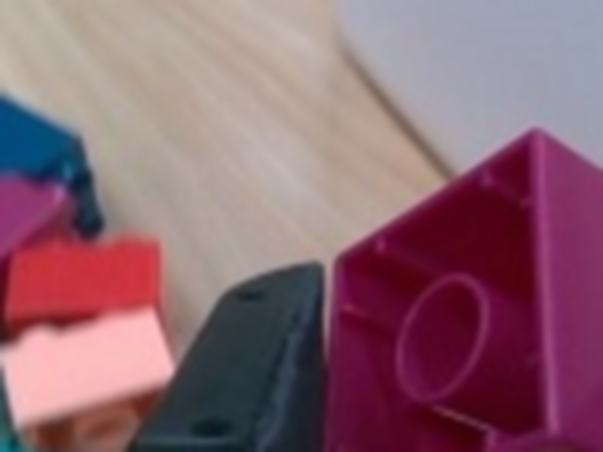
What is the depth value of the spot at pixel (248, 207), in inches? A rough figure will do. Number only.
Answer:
11
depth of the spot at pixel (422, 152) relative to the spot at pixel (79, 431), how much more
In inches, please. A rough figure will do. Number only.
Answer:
3
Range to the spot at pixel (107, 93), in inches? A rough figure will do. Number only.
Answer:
12
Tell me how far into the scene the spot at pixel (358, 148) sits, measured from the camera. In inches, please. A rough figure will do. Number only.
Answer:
12
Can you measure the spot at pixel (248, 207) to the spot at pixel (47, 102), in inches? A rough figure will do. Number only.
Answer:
3
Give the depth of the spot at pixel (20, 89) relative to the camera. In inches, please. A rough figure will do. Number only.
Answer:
12
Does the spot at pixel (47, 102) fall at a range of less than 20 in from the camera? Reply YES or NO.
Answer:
YES
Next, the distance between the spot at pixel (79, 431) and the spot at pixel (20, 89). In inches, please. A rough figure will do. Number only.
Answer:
5
